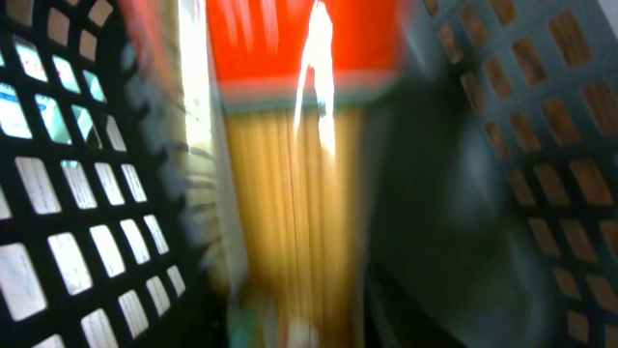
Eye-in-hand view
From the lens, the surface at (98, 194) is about 0.169 m away.
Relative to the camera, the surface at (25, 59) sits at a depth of 0.161 m.
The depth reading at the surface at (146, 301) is 0.165 m.
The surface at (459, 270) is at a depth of 0.233 m.
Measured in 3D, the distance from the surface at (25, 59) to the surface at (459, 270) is 0.300 m.
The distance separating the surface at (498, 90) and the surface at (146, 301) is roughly 0.239 m.
